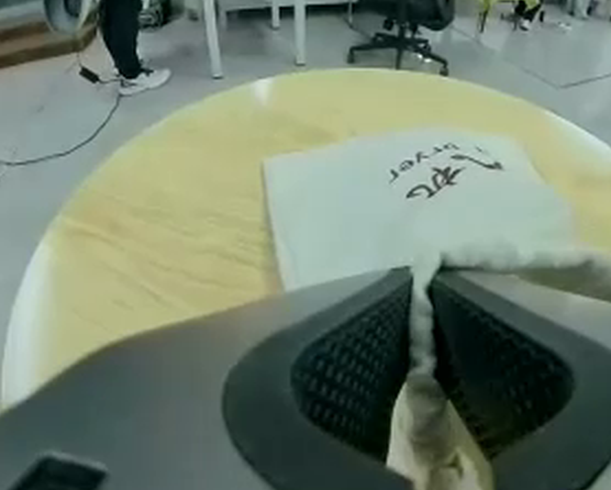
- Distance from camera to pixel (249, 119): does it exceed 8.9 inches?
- yes
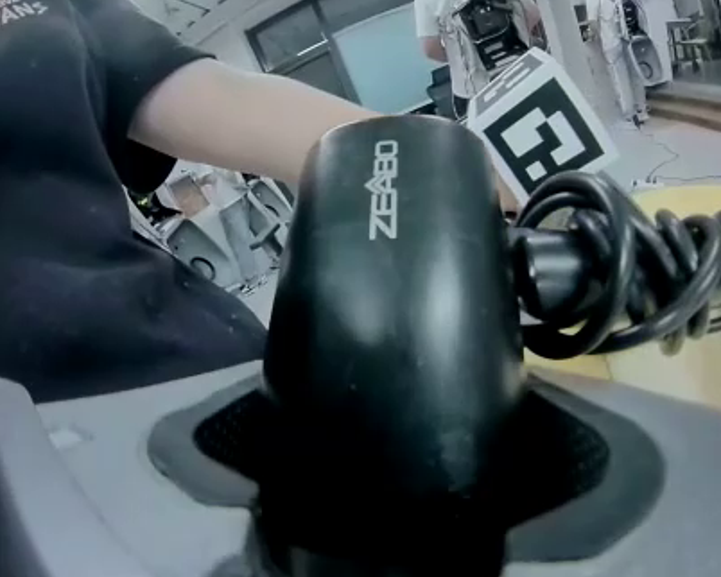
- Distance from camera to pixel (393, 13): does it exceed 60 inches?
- yes
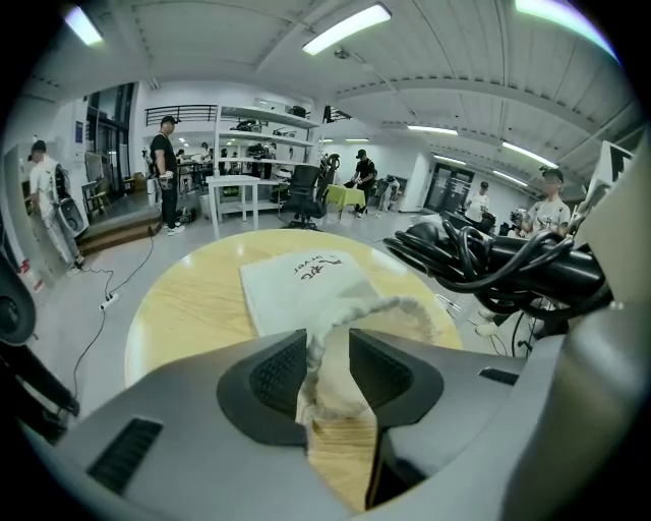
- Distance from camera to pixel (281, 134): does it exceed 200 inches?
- no
